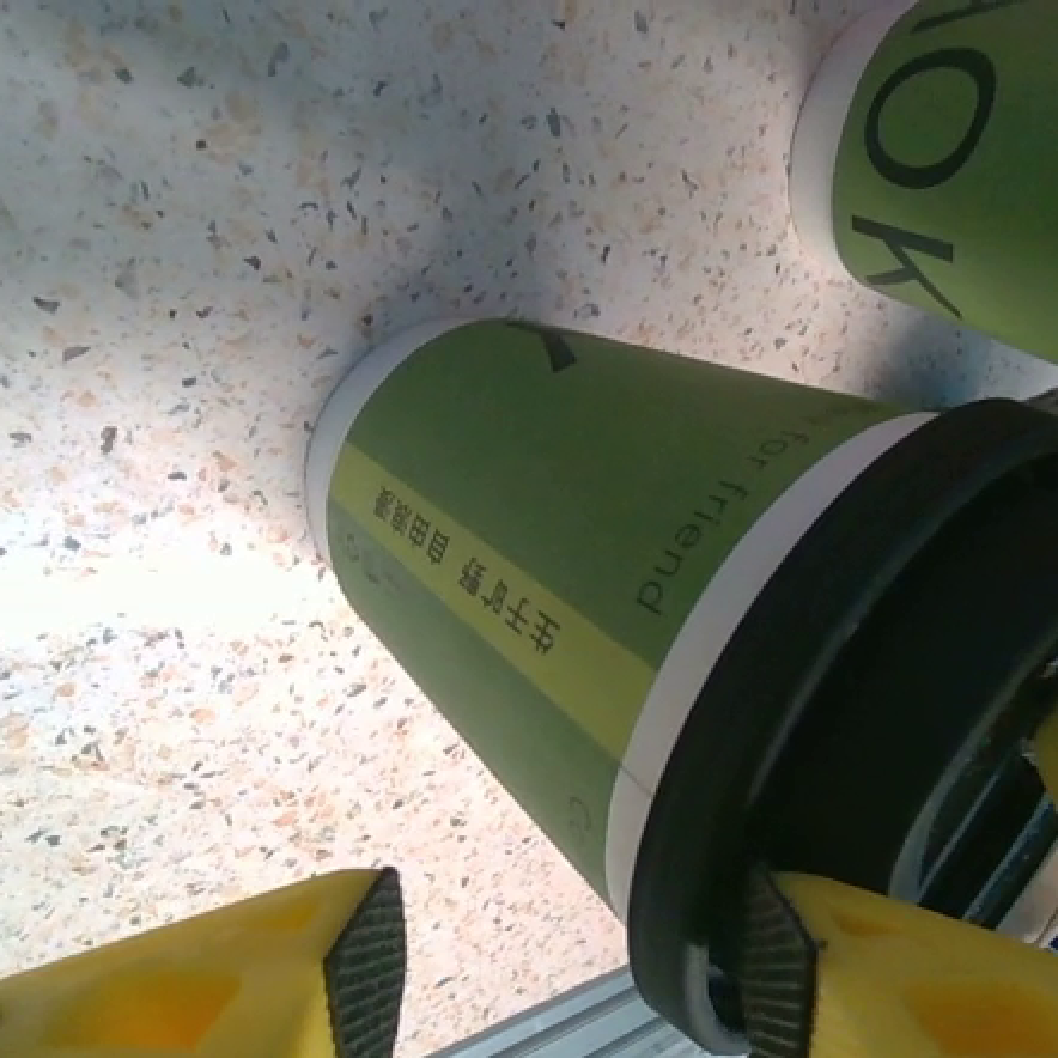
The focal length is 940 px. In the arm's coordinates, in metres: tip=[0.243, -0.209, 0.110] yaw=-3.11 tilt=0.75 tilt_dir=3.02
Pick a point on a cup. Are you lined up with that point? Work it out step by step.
Cup: at (561, 575)
Where the gripper would land, going straight down: (171, 535)
Offset right in the image ≈ 0.020 m
Offset up in the image ≈ 0.020 m (measured parallel to the ground, though from here the point appears below the landing spot)
Image right, in the arm's axes = (cos(yaw), sin(yaw)) = (cos(-3.11), sin(-3.11)) = (-1.000, -0.032)
Image up, in the arm's axes = (-sin(yaw), cos(yaw)) = (0.032, -1.000)
Move = offset right × image right + offset up × image up = 0.020 × (-1.000, -0.032) + 0.020 × (0.032, -1.000) = (-0.019, -0.021) m
New position = tip + move = (0.243, -0.209) + (-0.019, -0.021) = (0.224, -0.230) m
Length of the move = √((-0.019)² + (-0.021)²) = 0.028 m
Lined up (within 0.02 m)? 0.028 ≥ 0.02, so no
